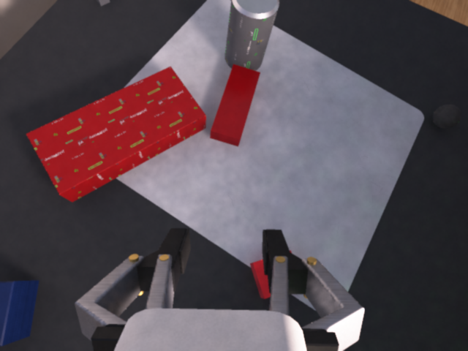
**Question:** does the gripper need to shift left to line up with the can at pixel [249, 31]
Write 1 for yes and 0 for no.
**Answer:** 0

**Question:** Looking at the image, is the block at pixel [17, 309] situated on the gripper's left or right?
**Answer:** left

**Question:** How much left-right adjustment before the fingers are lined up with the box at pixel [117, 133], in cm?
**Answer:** left: 16.1 centimeters

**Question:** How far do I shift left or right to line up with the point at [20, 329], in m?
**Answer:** left: 0.238 meters

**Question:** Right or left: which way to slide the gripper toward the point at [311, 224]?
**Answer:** right

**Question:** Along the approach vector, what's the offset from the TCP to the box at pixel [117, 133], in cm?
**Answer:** approximately 23.8 centimeters

